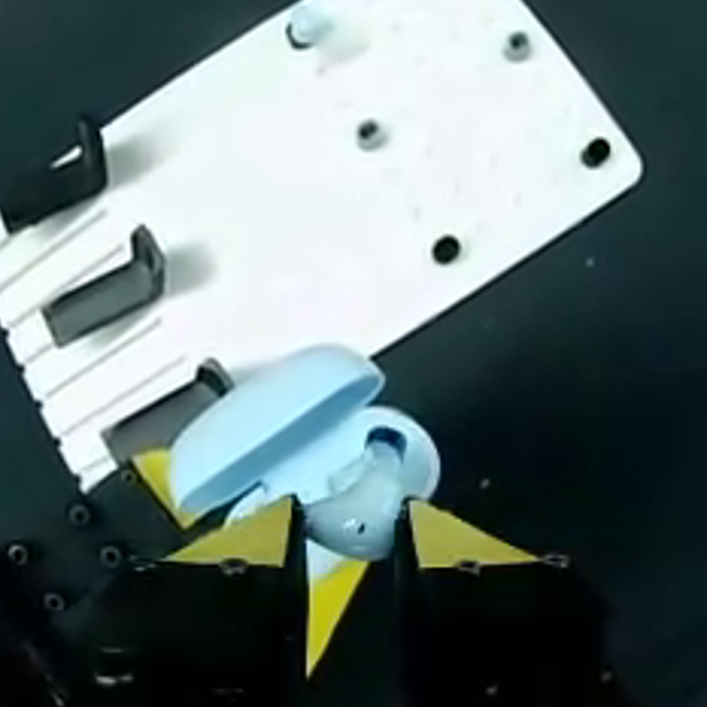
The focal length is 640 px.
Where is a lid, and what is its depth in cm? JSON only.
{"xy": [317, 386], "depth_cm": 11.4}
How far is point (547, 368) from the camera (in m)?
0.267
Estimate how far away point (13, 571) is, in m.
0.125
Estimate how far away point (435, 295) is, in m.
0.268
